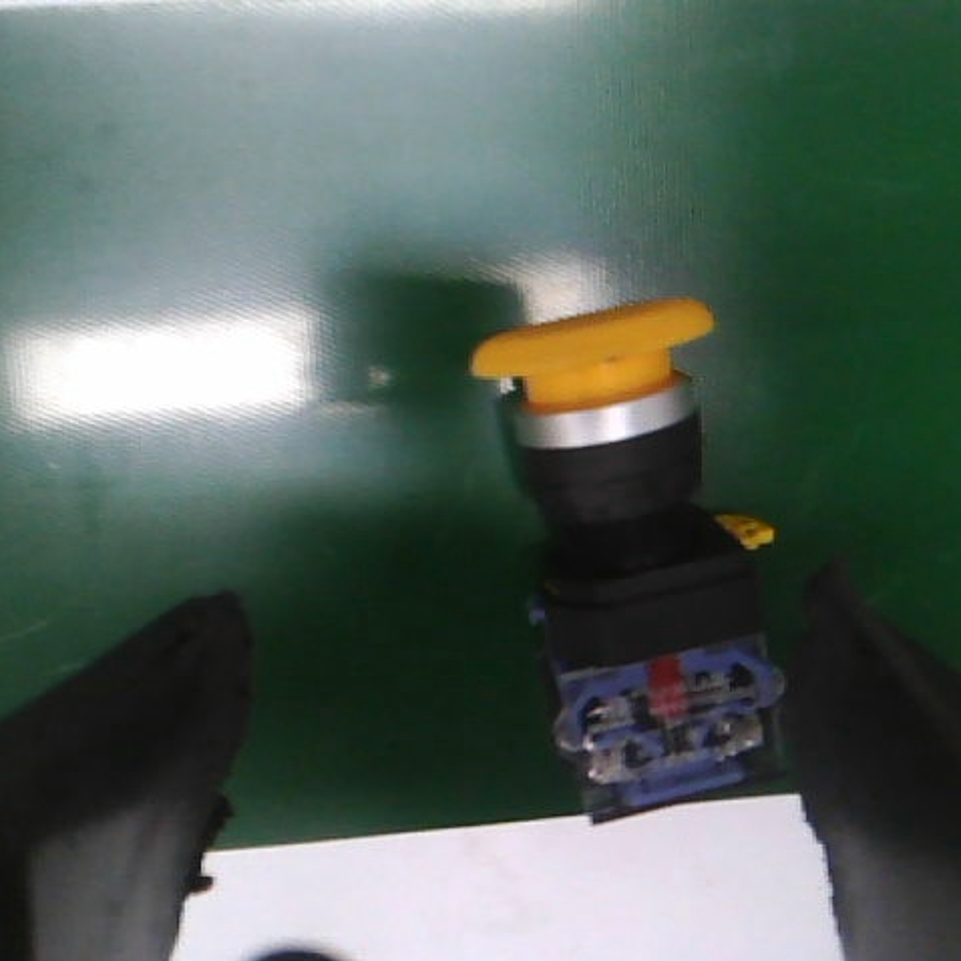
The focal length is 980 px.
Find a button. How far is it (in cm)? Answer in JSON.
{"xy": [640, 565], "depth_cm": 14.6}
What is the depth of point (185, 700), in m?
0.098
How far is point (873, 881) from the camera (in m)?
0.094
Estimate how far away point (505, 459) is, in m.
0.176
